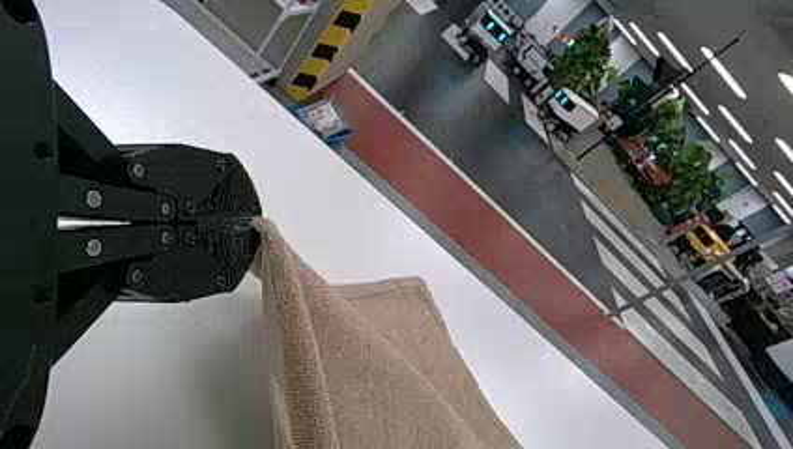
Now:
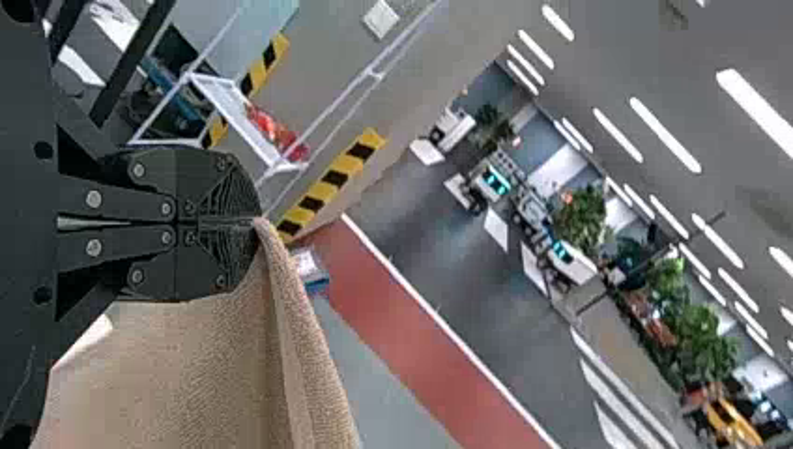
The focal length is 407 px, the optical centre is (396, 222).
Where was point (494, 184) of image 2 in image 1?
[494, 30]
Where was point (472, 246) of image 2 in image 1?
[475, 97]
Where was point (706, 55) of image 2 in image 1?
out of view
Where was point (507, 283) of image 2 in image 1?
[511, 133]
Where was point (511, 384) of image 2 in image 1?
[522, 221]
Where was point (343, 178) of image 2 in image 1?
[355, 19]
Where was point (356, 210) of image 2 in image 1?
[361, 64]
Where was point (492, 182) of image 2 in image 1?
[492, 28]
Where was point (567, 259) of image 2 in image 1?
[569, 106]
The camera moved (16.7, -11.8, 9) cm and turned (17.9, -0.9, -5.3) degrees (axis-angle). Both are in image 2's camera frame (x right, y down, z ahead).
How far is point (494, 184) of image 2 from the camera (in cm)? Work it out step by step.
Same point in image 1: (494, 30)
Lens distortion: small
Corrected for the turn = (494, 30) rotated by (-17.9, 0.9, 5.3) degrees = (502, 178)
Shift in x = 502 - 494 = 8 px, too small to triangulate
Depth ≈ 676.8 cm
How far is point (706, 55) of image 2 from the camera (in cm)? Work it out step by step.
Same point in image 1: out of view, so can't triangulate
Depth ≈ 313.9 cm
